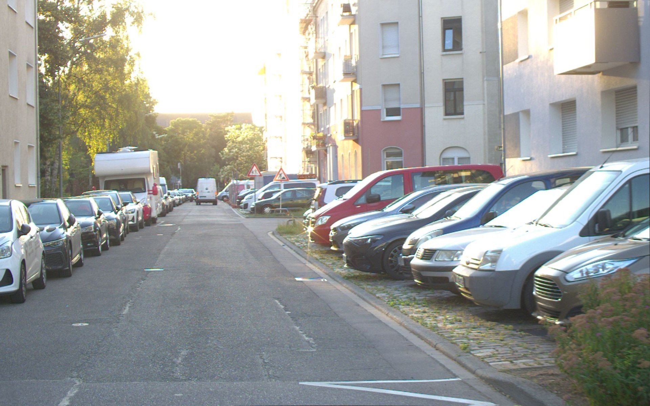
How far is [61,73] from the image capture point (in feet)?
180

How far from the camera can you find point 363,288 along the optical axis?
18383mm

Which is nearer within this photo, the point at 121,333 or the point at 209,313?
the point at 121,333

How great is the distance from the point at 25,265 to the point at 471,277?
6.46m

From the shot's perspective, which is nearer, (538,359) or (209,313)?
(538,359)

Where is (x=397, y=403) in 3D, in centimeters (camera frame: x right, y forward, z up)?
(56, 869, -152)

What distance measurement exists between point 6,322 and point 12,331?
91 centimetres

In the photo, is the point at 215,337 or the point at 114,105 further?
the point at 114,105

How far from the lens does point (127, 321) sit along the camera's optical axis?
14.0 metres

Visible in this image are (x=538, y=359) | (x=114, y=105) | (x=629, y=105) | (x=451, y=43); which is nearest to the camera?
(x=538, y=359)

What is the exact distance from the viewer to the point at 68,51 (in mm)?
54302

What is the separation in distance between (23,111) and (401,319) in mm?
29143

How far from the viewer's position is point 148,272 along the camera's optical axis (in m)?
21.9

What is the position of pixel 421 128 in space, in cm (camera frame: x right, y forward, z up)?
(552, 6504, 395)

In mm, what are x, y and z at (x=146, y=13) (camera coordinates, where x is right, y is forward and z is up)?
(-9465, 62163, 9865)

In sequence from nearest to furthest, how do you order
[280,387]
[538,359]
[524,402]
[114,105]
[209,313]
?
[524,402]
[280,387]
[538,359]
[209,313]
[114,105]

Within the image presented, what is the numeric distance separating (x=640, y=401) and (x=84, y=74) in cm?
5496

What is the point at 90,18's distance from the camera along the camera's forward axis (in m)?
54.5

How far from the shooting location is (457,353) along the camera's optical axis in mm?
11211

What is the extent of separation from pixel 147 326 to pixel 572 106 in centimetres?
1910

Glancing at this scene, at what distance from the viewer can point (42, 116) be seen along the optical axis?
4457 centimetres

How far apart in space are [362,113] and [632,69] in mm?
45669

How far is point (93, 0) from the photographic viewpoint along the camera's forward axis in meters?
58.9
